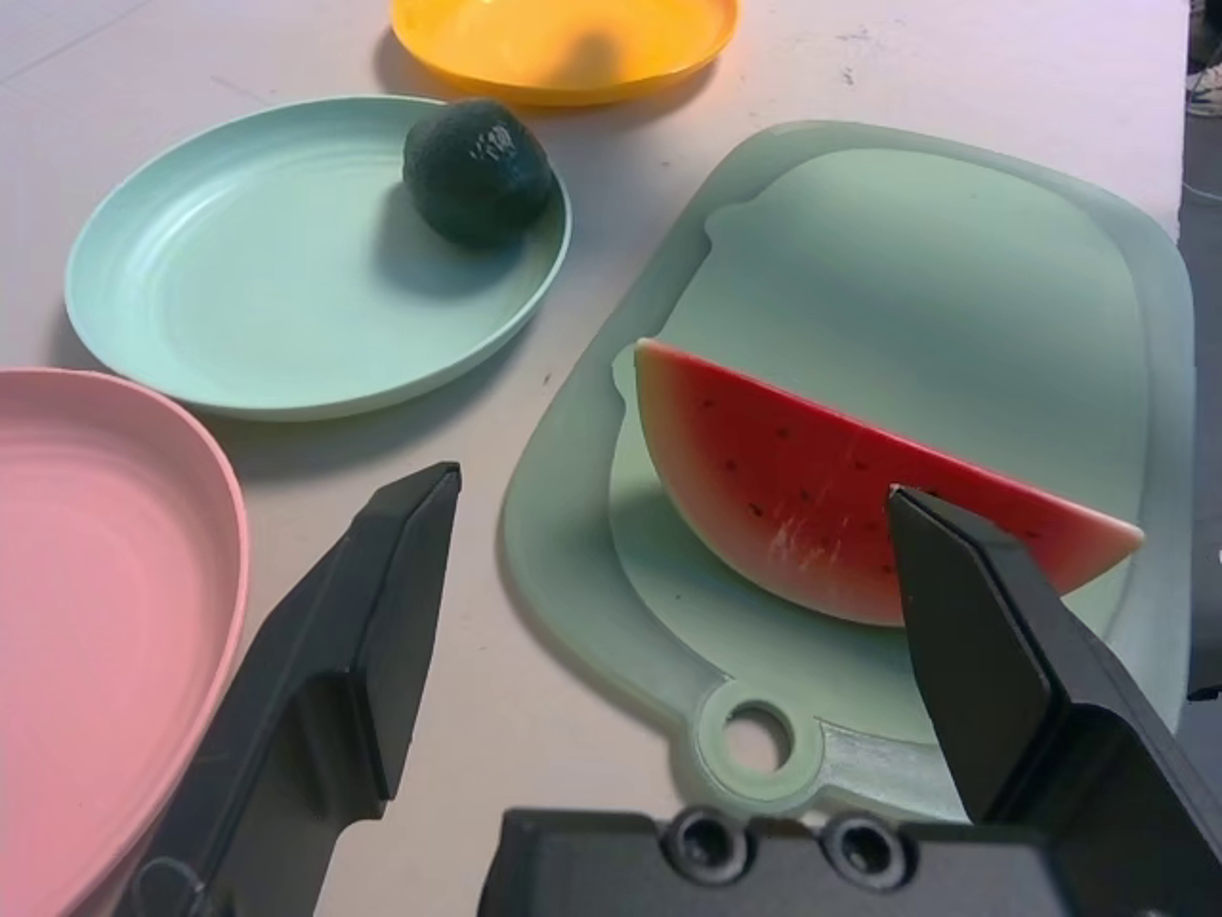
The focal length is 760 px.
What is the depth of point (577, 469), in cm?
26.5
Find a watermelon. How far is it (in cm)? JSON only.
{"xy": [778, 478], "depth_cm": 20.5}
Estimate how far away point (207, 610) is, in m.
0.229
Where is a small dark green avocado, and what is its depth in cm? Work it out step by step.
Position in the image: (478, 172)
Opposite edges: (436, 114), (518, 236)
Size in pixels = √((518 − 436)² + (236 − 114)²) = 147 px
Actual size ≈ 6.0 cm
Distance from the camera = focal length × actual size ÷ size in pixels = 760 × 6.0 ÷ 147 = 31.0 cm
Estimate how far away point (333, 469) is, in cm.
26.9
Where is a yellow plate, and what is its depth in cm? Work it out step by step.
Position in the image: (531, 52)
Opposite edges: (411, 52), (718, 52)
Size in pixels = 718 − 411 = 307 px
Actual size ≈ 17.5 cm
Distance from the camera = focal length × actual size ÷ size in pixels = 760 × 17.5 ÷ 307 = 43.3 cm
